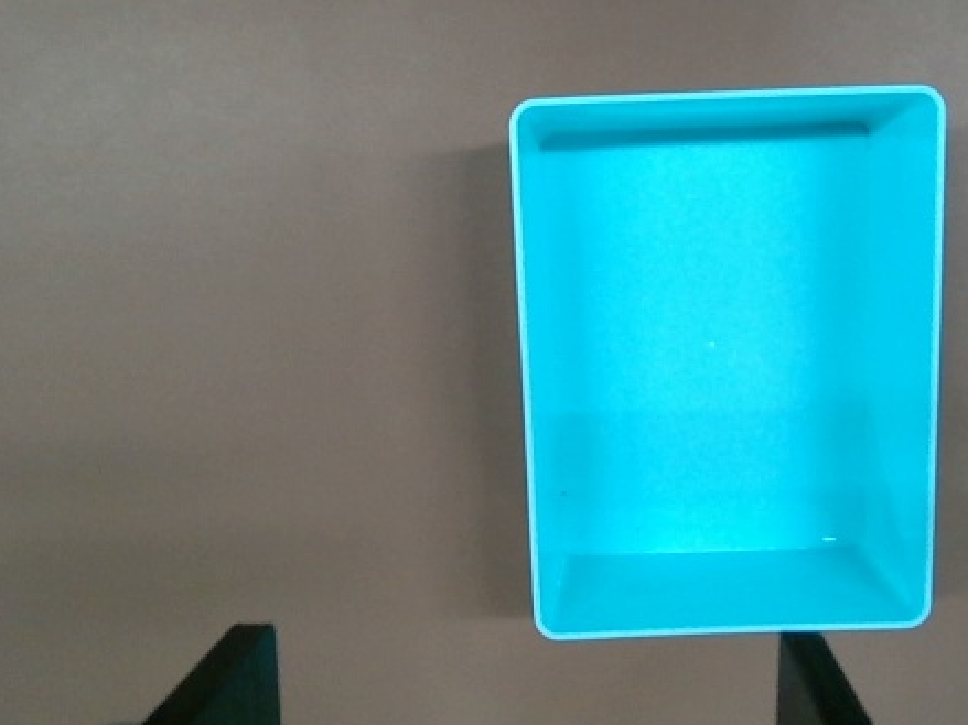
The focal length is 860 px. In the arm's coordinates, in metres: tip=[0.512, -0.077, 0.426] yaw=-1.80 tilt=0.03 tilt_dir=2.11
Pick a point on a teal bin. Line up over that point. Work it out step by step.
Teal bin: at (730, 250)
Where the gripper would land: (583, 340)
Gap right in the picture ≈ 0.100 m
Gap up in the picture ≈ 0.060 m
Picture right, in the arm's axes = (cos(yaw), sin(yaw)) = (cos(-1.80), sin(-1.80)) = (-0.227, -0.974)
Picture up, in the arm's axes = (-sin(yaw), cos(yaw)) = (0.974, -0.227)
Move = gap right × picture right + gap up × picture up = 0.100 × (-0.227, -0.974) + 0.060 × (0.974, -0.227) = (0.036, -0.111) m
Target = tip + move = (0.512, -0.077) + (0.036, -0.111) = (0.548, -0.188) m
Distance to move = √(0.036² + (-0.111)²) = 0.117 m
Lined up already (within 0.02 m)? 0.117 ≥ 0.02, so no
